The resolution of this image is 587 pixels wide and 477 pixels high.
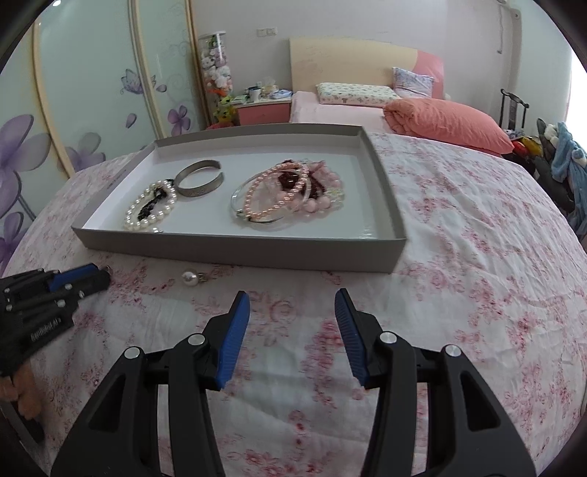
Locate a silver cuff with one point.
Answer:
(200, 181)

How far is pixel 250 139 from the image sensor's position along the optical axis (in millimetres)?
291

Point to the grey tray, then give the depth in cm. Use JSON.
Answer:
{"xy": [234, 250], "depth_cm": 14.6}

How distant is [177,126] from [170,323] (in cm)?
183.2

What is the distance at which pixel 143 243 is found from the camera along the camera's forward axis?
0.506ft

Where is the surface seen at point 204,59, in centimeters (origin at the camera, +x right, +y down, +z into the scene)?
(-76.9, -155.1, 139.3)

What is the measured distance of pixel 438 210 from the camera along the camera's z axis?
0.20 m

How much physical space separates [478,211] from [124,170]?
0.46m

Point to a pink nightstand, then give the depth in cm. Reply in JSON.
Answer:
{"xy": [262, 108], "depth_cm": 163.8}

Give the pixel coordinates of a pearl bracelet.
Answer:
[146, 217]

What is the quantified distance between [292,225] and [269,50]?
2152 millimetres

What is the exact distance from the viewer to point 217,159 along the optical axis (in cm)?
28.3

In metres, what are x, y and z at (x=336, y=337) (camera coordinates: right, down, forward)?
(0.026, 0.059, 0.124)

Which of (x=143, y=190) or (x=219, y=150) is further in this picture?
(x=219, y=150)

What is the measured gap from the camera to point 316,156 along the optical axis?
0.883ft

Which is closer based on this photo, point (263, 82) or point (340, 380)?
point (340, 380)

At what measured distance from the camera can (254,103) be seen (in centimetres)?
160.8

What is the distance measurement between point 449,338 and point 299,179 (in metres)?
0.18

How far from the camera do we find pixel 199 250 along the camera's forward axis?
151 mm

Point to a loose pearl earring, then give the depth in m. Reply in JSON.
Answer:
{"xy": [190, 277], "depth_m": 0.149}

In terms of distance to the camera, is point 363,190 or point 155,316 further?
point 363,190

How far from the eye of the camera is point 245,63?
1.60 m

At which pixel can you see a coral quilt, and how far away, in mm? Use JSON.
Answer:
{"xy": [447, 119], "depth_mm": 794}
